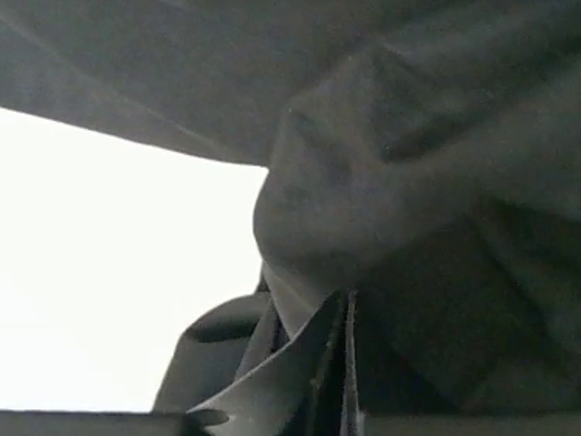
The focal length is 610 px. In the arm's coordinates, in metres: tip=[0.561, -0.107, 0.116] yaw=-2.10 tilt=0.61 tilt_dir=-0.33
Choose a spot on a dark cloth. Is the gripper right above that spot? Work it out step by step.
Dark cloth: at (546, 95)
Going straight down, the gripper lands at: (389, 205)
Offset right in the image ~ 0.039 m
Offset up in the image ~ 0.052 m
Image right, in the arm's axes = (cos(yaw), sin(yaw)) = (cos(-2.10), sin(-2.10)) = (-0.505, -0.863)
Image up, in the arm's axes = (-sin(yaw), cos(yaw)) = (0.863, -0.505)
Move = offset right * image right + offset up * image up = 0.039 * (-0.505, -0.863) + 0.052 * (0.863, -0.505) = (0.025, -0.060) m
Target = tip + move = (0.561, -0.107) + (0.025, -0.060) = (0.586, -0.167) m
Distance to move = sqrt(0.025**2 + (-0.060)**2) = 0.065 m
Lined up (within 0.02 m)? 0.065 >= 0.02, so no
